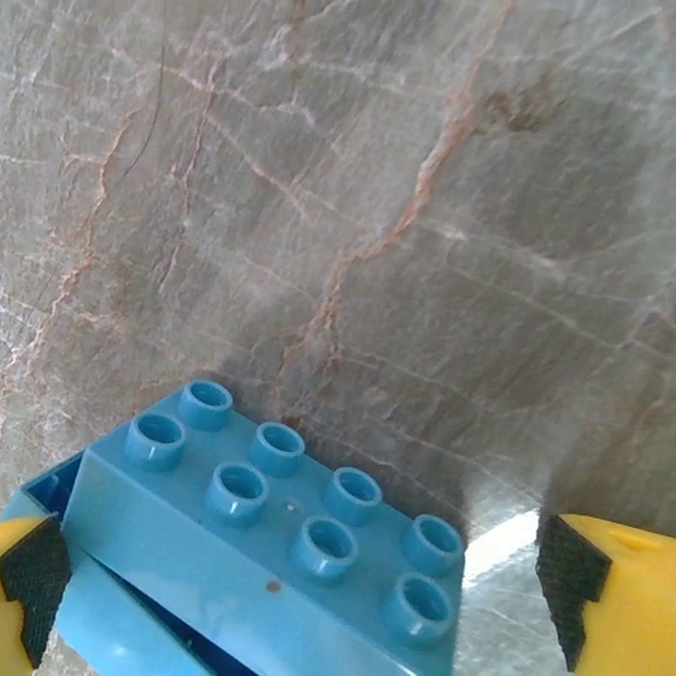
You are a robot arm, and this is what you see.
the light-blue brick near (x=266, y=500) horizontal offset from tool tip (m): 0.006 to the left
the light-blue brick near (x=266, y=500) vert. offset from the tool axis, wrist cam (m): 0.011 up
